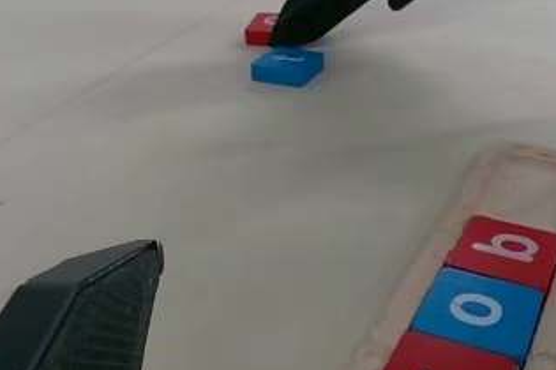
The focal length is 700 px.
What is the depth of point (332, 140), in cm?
31.6
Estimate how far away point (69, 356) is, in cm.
6.8
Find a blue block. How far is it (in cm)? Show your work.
Location: (488, 314)
Opposite edges: (430, 292), (533, 332)
Size in pixels = sqrt((533 - 430)^2 + (332 - 292)^2) = 110 px
True size: about 3.1 cm
Distance = focal length * true size / size in pixels = 700 * 3.1 / 110 = 19.7 cm
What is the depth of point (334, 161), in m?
0.299
